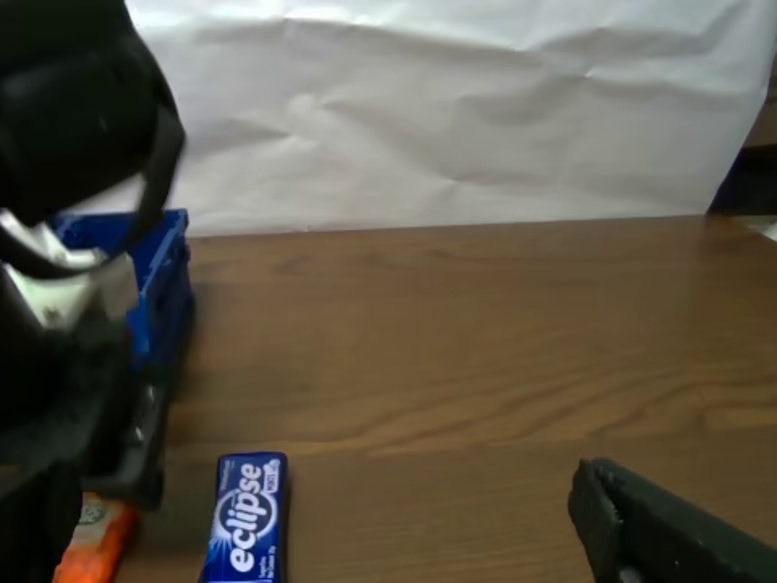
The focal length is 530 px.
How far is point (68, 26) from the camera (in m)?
0.143
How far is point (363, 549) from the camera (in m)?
0.272
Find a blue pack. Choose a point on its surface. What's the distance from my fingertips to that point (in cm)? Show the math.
Where the fingertips would meet: at (332, 459), depth ≈ 9.9 cm
Blue pack: at (248, 523), depth ≈ 25.9 cm
Forward = object depth - fingertip depth = 25.9 - 9.9 = 16.0 cm
Right of the fingertips ≈ -4.1 cm
Down from the fingertips ≈ 8.1 cm
Total distance = √(forward² + right² + down²) = √(16.0² + (-4.1)² + 8.1²) = 18.4 cm
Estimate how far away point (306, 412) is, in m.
0.363
